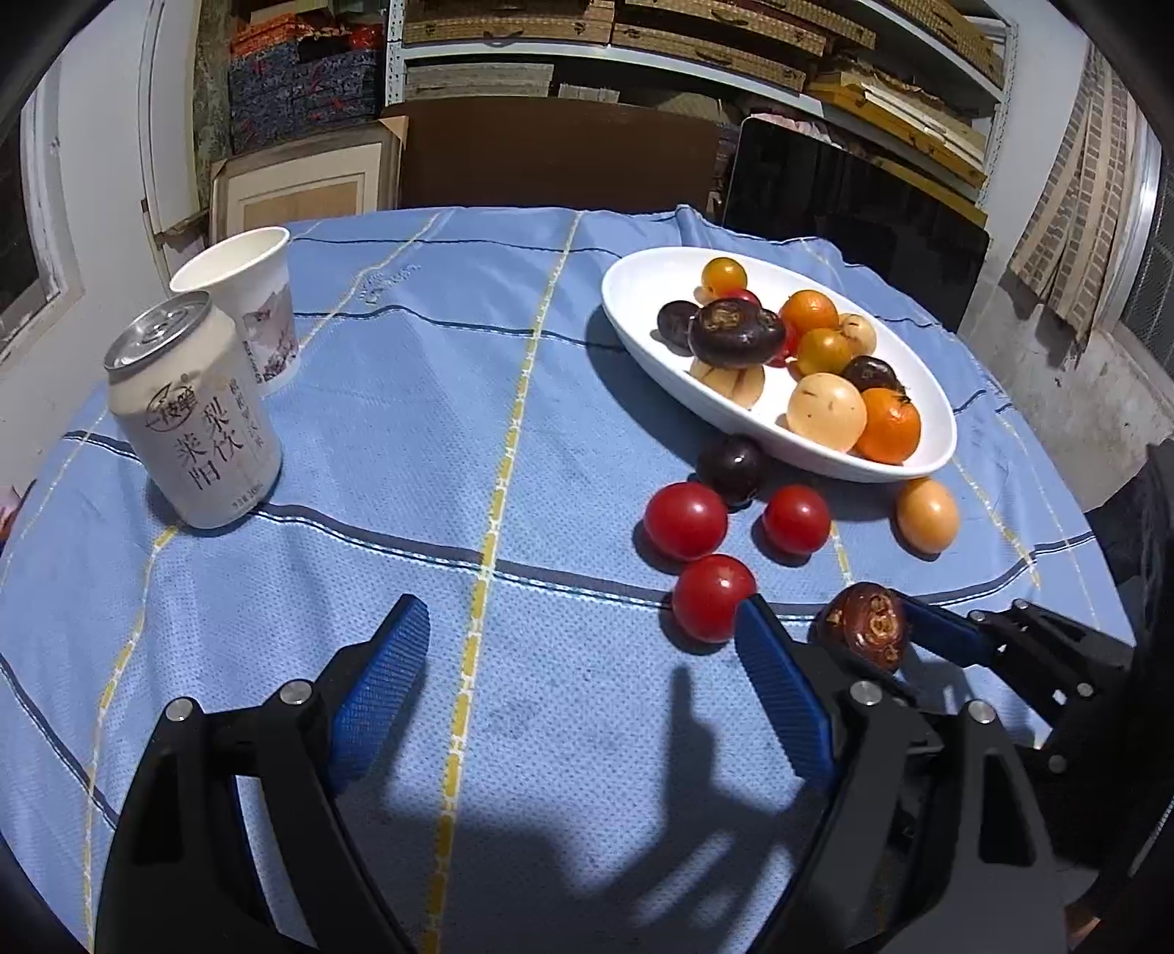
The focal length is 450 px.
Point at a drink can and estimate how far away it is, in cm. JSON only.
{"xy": [226, 435], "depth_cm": 13.5}
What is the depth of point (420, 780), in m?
0.111
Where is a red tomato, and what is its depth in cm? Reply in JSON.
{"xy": [687, 518], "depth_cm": 15.9}
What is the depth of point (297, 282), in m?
0.307
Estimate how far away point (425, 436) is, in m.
0.203
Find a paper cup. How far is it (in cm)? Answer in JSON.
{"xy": [242, 273], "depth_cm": 15.2}
